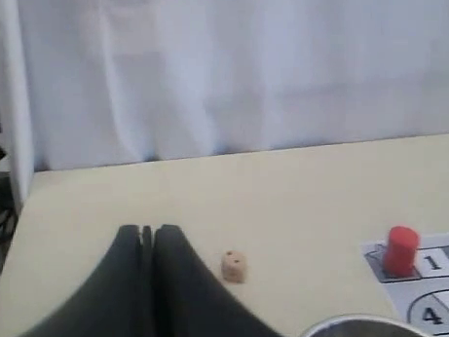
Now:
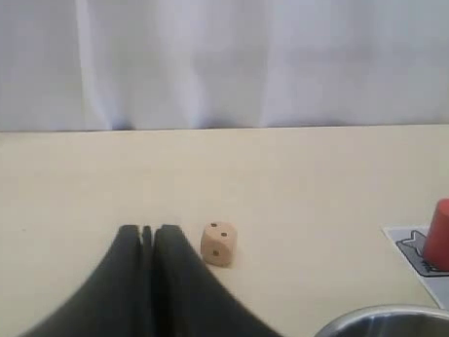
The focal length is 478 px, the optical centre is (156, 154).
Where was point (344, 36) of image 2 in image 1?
[326, 76]
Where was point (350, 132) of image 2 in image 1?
[336, 150]
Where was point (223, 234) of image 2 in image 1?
[236, 261]
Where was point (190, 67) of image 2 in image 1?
[202, 110]
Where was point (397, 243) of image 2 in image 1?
[365, 255]
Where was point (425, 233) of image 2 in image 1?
[385, 247]
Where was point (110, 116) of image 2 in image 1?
[140, 151]
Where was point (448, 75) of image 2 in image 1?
[415, 98]
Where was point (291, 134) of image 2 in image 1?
[288, 155]
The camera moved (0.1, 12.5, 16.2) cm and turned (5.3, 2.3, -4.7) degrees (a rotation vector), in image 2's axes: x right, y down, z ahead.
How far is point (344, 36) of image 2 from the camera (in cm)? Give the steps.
Same point in image 1: (326, 76)
Lens distortion: small
Corrected for the turn = (326, 76) rotated by (-5.3, -2.3, 4.7) degrees = (307, 135)
Parallax in y = 135 - 36 = 99 px
Pixels from centre = 135 - 154 = -19 px
Depth = (focal length · move down - pixels from centre · move ahead) / parallax = (478 · 12.5 - (-19) · 16.2) / 99 = (5975 - (-307.8)) / 99 = 6282.8 / 99 = 63.5 cm
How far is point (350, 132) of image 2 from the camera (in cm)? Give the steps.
Same point in image 1: (336, 150)
Lens distortion: small
Corrected for the turn = (336, 150) rotated by (-5.3, -2.3, 4.7) degrees = (313, 208)
Parallax in y = 208 - 132 = 76 px
Pixels from centre = 208 - 154 = 54 px
Depth = (focal length · move down - pixels from centre · move ahead) / parallax = (478 · 12.5 - 54 · 16.2) / 76 = (5975 - 874.8) / 76 = 5100.2 / 76 = 67.1 cm
